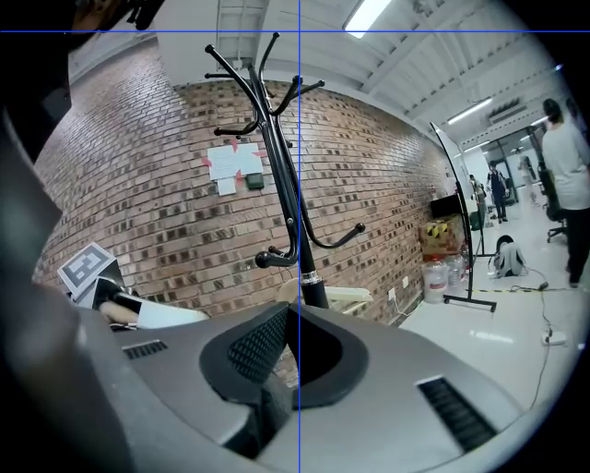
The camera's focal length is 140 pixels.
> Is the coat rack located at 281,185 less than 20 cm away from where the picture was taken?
no
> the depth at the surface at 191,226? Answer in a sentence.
The image puts the surface at 191,226 at a depth of 57.9 cm.
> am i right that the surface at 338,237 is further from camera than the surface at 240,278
yes
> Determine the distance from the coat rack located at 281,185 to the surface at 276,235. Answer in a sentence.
The 3D distance between the coat rack located at 281,185 and the surface at 276,235 comes to 46.2 cm.
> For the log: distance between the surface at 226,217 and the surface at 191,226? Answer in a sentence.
The vector from the surface at 226,217 to the surface at 191,226 has a length of 17.9 cm.
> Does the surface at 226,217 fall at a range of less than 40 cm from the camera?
no
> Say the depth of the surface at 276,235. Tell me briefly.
The surface at 276,235 is at a depth of 71.0 cm.
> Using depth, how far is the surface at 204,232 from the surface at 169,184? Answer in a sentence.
The surface at 204,232 and the surface at 169,184 are 33.3 cm apart.
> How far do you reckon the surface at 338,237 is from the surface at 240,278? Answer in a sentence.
The distance of the surface at 338,237 from the surface at 240,278 is about 59.6 cm.
